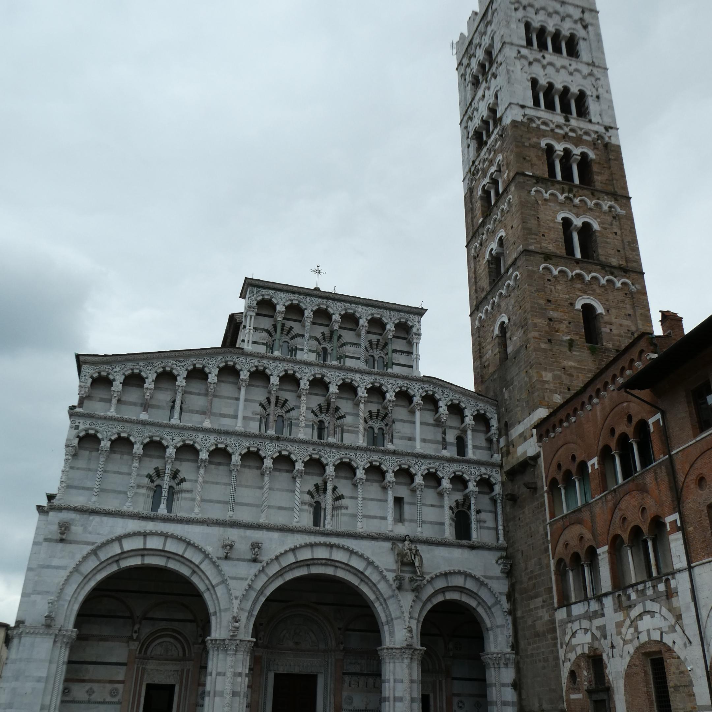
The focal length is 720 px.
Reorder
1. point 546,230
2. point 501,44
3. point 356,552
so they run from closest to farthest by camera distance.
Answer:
point 356,552, point 546,230, point 501,44

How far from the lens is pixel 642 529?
17.4 meters

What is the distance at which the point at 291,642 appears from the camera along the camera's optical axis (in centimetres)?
2375

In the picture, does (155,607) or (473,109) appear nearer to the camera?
(155,607)

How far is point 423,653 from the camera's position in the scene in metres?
22.4

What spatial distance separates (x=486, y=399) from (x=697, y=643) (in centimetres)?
1252

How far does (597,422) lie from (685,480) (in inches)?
166

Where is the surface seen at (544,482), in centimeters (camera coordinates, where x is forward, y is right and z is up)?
(2270, 591, -398)

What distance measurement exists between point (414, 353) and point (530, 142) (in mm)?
10825

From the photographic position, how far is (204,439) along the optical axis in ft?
74.0

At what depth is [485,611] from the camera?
2289 cm

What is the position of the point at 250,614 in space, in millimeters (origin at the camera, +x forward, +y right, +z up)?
(20641, -3021, -7395)

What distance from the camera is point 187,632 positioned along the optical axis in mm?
22922

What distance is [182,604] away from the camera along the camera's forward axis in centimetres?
2302

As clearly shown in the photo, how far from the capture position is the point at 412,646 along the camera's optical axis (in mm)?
21469

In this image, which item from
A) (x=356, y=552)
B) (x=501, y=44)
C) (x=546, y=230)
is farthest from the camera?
(x=501, y=44)

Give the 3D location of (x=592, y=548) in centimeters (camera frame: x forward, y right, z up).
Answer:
(1977, 647, -529)

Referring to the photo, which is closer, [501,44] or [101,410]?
[101,410]

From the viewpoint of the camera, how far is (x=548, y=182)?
2922cm

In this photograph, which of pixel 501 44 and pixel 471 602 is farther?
pixel 501 44

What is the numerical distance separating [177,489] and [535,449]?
11409mm

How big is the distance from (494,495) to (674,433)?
906 cm

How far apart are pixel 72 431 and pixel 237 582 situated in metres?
6.61
